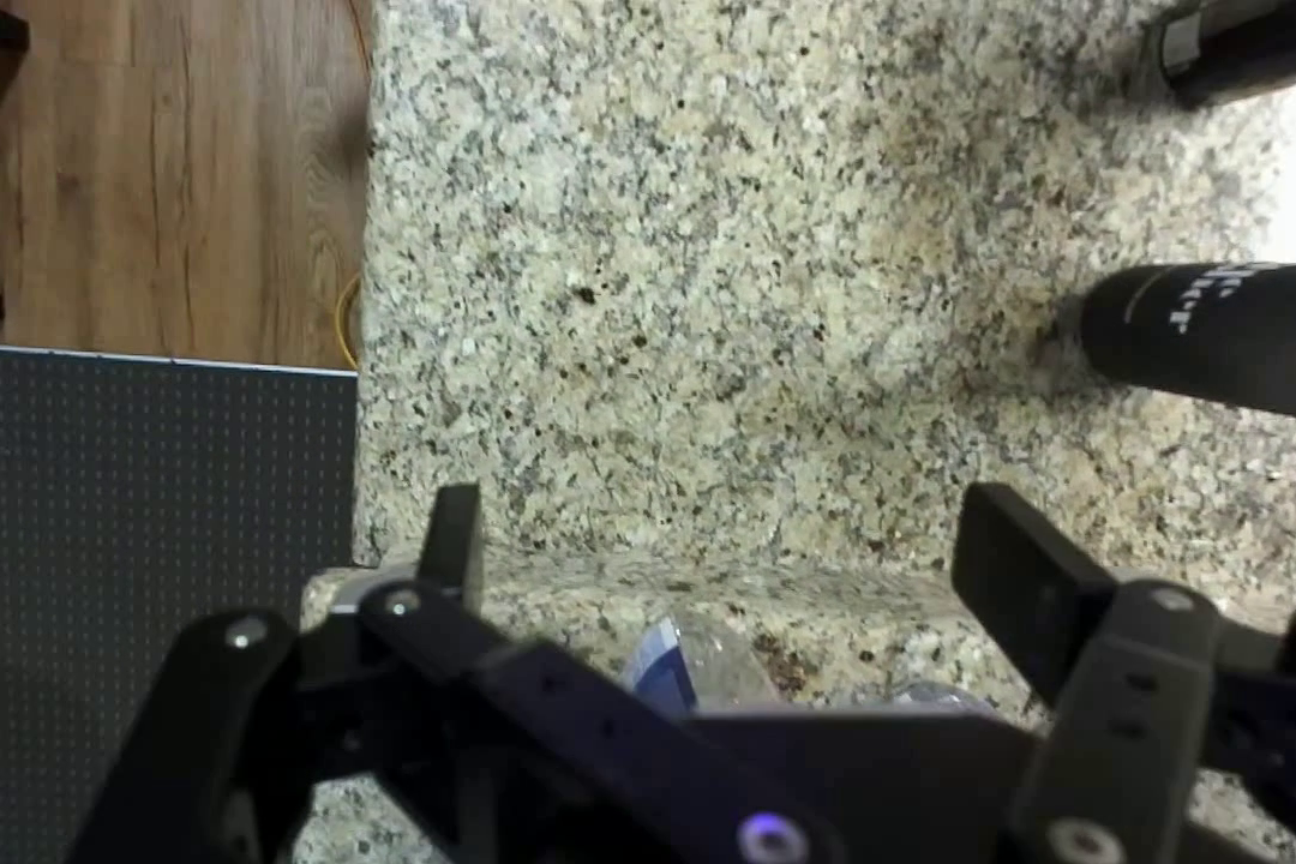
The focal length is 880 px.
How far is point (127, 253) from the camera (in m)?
1.348
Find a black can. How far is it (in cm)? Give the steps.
Location: (1204, 331)
Opposite edges: (1200, 264), (1200, 397)
Size in the image = 397 - 264 = 133 px
True size ≈ 6.7 cm
Depth = focal length × true size / size in the image = 880 × 6.7 / 133 = 44.3 cm
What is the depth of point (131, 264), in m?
1.350
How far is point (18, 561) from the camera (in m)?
1.428
